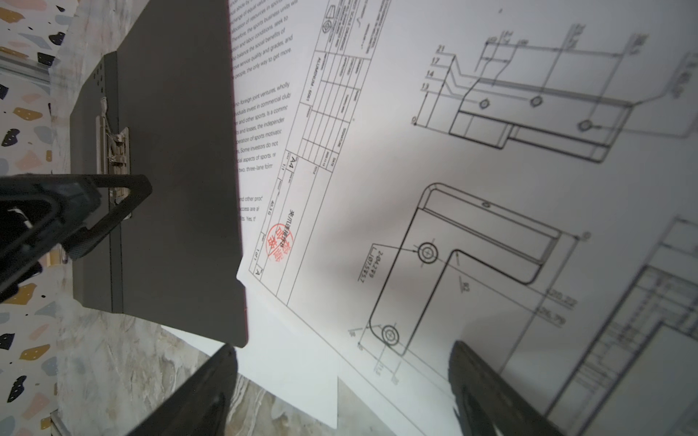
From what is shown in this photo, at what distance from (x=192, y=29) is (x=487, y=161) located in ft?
0.81

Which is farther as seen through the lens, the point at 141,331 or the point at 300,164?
the point at 141,331

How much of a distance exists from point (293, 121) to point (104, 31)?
1.344ft

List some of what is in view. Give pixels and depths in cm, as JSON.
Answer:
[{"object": "metal clip", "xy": [115, 147], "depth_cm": 28.7}]

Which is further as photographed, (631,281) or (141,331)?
(141,331)

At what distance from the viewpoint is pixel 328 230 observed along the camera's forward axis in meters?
0.13

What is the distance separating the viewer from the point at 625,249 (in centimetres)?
7.1

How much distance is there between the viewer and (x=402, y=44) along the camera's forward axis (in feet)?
0.35

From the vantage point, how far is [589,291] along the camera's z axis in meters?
0.07

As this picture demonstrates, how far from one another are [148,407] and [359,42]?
14.52 inches

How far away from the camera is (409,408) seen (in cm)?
10.5

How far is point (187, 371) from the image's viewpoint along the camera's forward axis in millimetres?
212

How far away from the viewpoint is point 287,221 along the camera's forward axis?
145 mm

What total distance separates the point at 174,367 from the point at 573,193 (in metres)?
0.30

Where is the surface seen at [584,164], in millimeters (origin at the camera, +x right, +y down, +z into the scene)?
(74, -15, 76)

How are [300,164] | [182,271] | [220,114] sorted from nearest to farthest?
[300,164], [220,114], [182,271]

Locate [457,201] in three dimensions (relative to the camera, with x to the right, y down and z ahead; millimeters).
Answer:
(44, -5, 95)

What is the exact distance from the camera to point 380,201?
113 mm
